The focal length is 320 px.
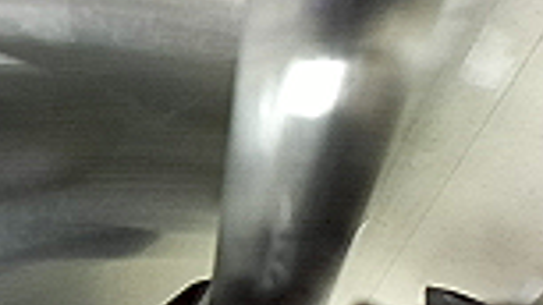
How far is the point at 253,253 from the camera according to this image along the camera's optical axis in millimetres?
100

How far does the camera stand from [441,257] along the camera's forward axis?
0.813m

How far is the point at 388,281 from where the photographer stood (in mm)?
888

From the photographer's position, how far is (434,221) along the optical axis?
796mm

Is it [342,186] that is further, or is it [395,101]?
[395,101]

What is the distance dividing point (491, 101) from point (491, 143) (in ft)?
0.312

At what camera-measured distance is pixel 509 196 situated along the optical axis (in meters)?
0.726

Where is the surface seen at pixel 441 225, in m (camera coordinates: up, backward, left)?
(-0.181, -0.791, -0.422)

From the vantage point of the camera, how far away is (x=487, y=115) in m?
0.710

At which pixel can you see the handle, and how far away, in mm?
(299, 168), 88 mm

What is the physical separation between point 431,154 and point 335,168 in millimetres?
753

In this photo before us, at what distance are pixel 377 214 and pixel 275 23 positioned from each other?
0.821 meters

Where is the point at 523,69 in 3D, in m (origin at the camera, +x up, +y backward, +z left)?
(0.177, -0.676, -0.532)

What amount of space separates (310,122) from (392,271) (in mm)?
919

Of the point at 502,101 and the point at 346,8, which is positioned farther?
the point at 502,101

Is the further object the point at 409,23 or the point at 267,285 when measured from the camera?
the point at 409,23

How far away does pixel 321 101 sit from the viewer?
3.22 inches

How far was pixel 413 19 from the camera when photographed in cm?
13.6
